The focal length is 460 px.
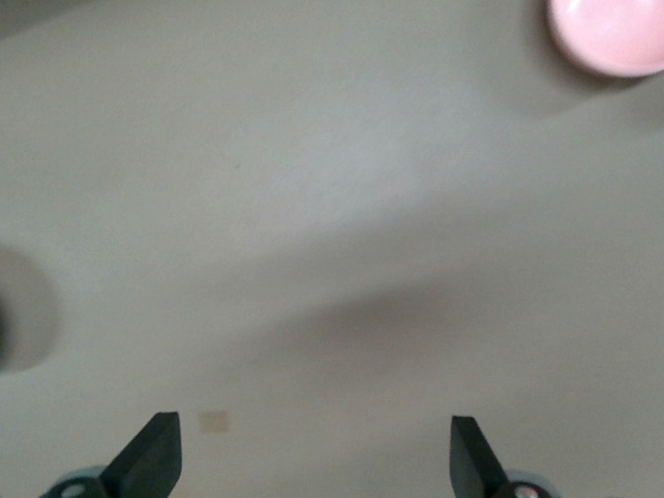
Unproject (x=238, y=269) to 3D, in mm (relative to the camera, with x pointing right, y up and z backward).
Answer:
(-92, -20, -459)

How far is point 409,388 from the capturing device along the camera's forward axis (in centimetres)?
45.9

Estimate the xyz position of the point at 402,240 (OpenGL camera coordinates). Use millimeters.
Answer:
(68, 8, -444)

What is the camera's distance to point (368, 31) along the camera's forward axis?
42.5 cm

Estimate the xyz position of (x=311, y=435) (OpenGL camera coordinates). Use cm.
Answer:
(-2.1, -19.3, -47.3)

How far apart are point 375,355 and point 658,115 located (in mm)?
350

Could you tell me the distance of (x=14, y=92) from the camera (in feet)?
1.50

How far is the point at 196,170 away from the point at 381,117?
18.5 centimetres

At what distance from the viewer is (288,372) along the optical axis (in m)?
0.47

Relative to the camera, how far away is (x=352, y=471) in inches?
18.67

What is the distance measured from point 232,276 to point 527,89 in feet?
1.09

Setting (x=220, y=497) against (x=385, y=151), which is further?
(x=220, y=497)

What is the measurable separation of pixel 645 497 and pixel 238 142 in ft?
1.80

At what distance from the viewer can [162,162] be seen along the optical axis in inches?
17.84

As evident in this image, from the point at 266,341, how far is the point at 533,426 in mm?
285

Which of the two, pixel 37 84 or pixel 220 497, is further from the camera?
pixel 220 497

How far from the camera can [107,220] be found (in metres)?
0.46

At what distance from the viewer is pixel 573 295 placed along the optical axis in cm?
43.7

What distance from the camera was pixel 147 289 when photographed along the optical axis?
46.9 centimetres

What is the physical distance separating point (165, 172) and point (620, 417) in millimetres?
515
